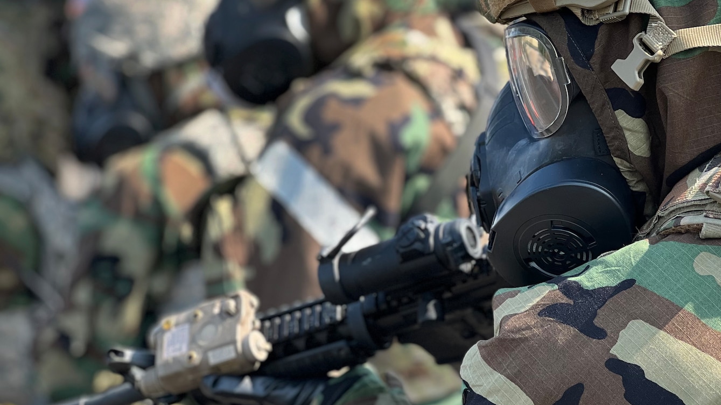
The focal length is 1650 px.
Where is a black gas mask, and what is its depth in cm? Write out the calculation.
Pixel: (546, 170)
Opposite edges: (526, 23), (559, 273)
Size in pixels = √((559 - 526)² + (273 - 23)²) = 252 px
Real size ≈ 19.8 cm
Depth = focal length · real size / size in pixels = 1650 · 19.8 / 252 = 129.6 cm
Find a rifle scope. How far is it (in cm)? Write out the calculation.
Pixel: (401, 259)
Opposite edges: (320, 285), (479, 233)
Size in pixels = √((479 - 320)² + (285 - 233)²) = 167 px
Real size ≈ 15.1 cm
Depth = focal length · real size / size in pixels = 1650 · 15.1 / 167 = 149.2 cm
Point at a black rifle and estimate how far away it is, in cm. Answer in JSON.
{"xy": [320, 331], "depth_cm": 153.7}
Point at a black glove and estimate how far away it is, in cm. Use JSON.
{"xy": [263, 404], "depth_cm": 152.2}
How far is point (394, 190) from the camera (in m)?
2.062
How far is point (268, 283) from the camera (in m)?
2.073
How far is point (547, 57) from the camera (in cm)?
129.0
